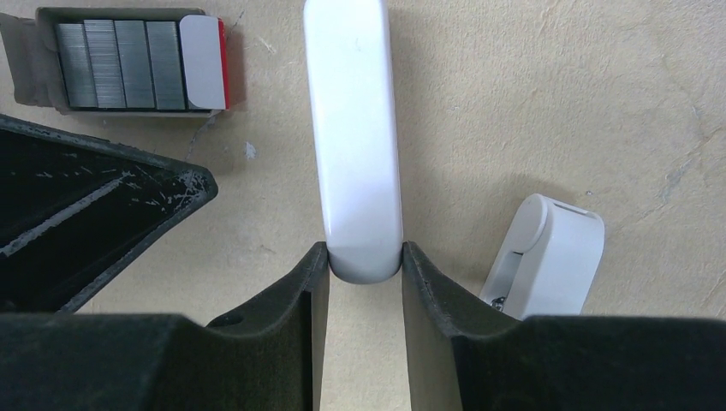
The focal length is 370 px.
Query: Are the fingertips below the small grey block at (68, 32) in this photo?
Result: Yes
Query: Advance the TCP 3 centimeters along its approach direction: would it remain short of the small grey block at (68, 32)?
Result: Yes
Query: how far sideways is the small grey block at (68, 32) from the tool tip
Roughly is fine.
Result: Left by 12 centimeters
